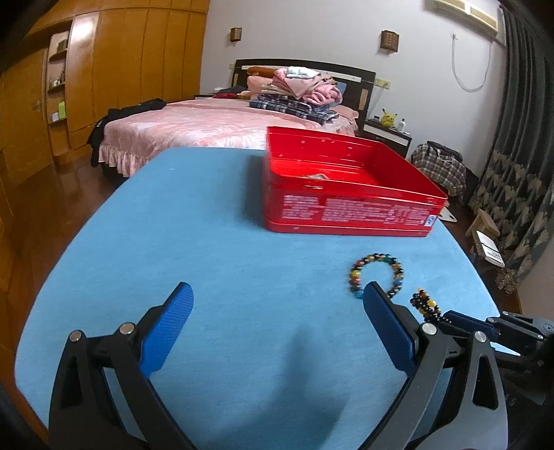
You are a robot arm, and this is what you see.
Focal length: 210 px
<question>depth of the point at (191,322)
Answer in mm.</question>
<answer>roughly 140 millimetres</answer>
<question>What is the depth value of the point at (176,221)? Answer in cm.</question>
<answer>roughly 23.1 centimetres</answer>
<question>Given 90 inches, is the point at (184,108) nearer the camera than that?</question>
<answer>yes</answer>
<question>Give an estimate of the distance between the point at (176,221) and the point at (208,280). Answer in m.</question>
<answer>roughly 0.098 metres</answer>
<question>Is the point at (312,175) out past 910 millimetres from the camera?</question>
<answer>no</answer>
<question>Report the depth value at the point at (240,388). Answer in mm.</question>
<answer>roughly 107 millimetres</answer>
